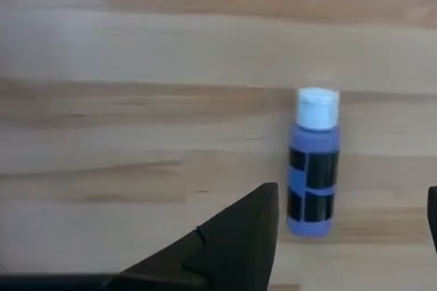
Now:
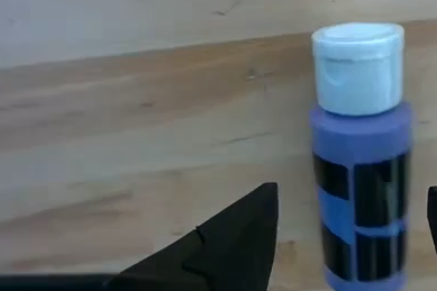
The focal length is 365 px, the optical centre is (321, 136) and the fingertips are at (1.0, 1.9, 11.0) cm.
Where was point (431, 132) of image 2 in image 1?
[354, 150]
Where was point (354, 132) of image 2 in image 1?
[311, 137]
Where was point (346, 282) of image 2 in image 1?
[297, 222]
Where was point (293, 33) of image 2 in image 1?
[288, 87]
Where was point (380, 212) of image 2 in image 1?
[319, 181]
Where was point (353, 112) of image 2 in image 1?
[311, 127]
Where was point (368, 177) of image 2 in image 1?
[315, 160]
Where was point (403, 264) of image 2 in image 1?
[331, 215]
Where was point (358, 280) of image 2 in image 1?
[304, 221]
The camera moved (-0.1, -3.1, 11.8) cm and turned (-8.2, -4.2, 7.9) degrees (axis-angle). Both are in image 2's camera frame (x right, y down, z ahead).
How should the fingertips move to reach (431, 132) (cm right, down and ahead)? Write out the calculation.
Match in image 1: (354, 150)
Lens distortion: small
Without the rotation = (354, 150) rotated by (8.2, 4.2, -7.9) degrees = (379, 91)
Parallax in x = 379 - 431 = -52 px
Pixels from centre = 379 - 321 = 58 px
Depth = (focal length * move right - pixels from centre * move ahead) / parallax = (365 * (-0.1) - 58 * 11.8) / (-52) = (-36.5 - 684.4) / (-52) = -720.9 / (-52) = 13.9 cm
Right of the camera = (x - centre x) * depth / focal length = (431 - 321) * 13.9 / 365 = 4.2 cm
Down from the camera = (y - centre y) * depth / focal length = (132 - 136) * 13.9 / 365 = -0.2 cm
From the fingertips = (right, down, depth) - fingertips = (4.2, -0.2, 13.9) - (1.0, 1.9, 11.0) = (3.2, -2.1, 2.9) cm
If I closed now, would that point be between the fingertips? no
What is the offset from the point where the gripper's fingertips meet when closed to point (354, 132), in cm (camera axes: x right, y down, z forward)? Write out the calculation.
Match in image 1: (311, 137)
Lens distortion: small
Without the rotation = (311, 137) rotated by (8.2, 4.2, -7.9) degrees = (334, 84)
Parallax in y = 84 - 132 = -48 px
Pixels from centre = 84 - 136 = -52 px
Depth = (focal length * move down - pixels from centre * move ahead) / parallax = (365 * (-3.1) - (-52) * 11.8) / (-48) = (-1131.5 - (-613.6)) / (-48) = -517.9 / (-48) = 10.8 cm
Right of the camera = (x - centre x) * depth / focal length = (354 - 321) * 10.8 / 365 = 1.0 cm
Down from the camera = (y - centre y) * depth / focal length = (132 - 136) * 10.8 / 365 = -0.1 cm
From the fingertips = (right, down, depth) - fingertips = (1.0, -0.1, 10.8) - (1.0, 1.9, 11.0) = (0.0, -2.0, -0.2) cm
If I closed now, would that point be between the fingertips? no
